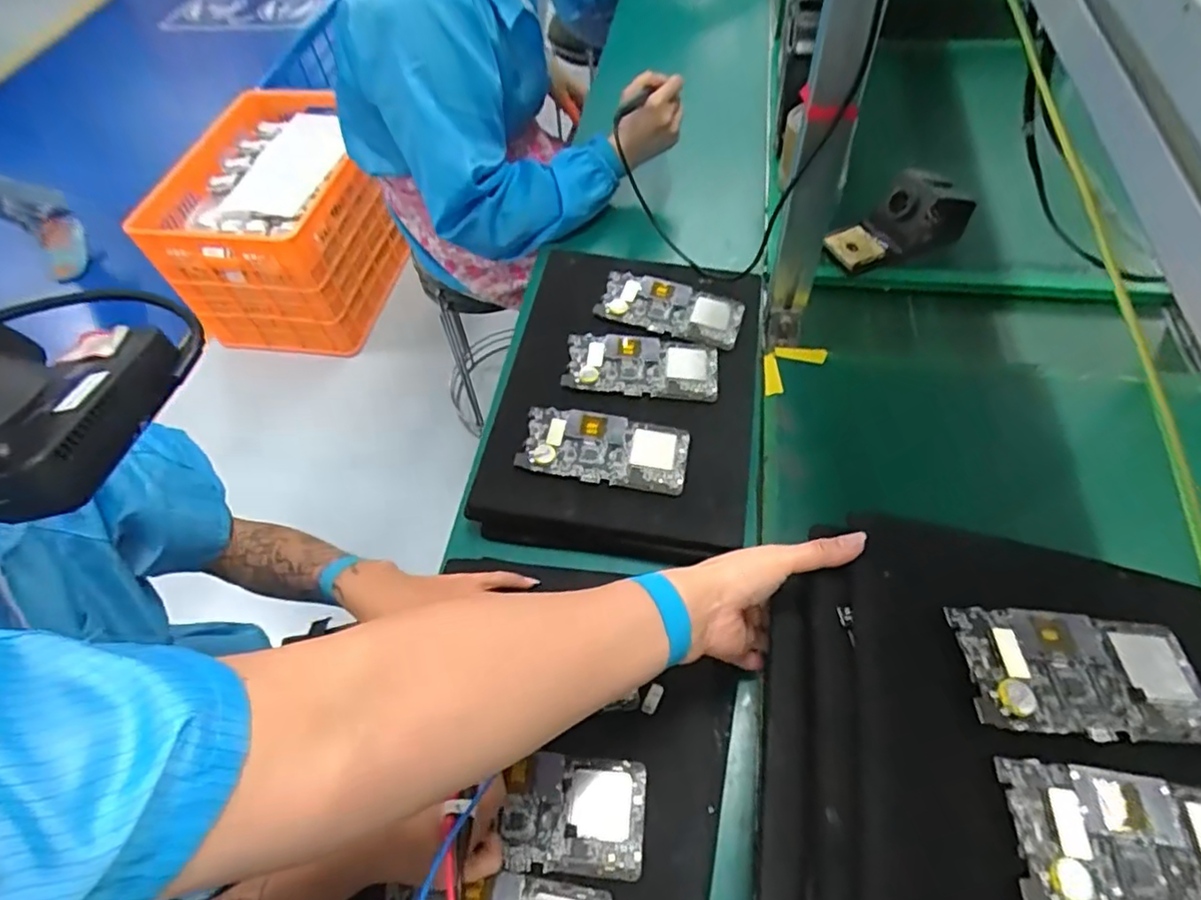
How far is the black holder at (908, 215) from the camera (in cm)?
73.9
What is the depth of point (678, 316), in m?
0.685
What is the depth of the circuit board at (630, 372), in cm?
65.9
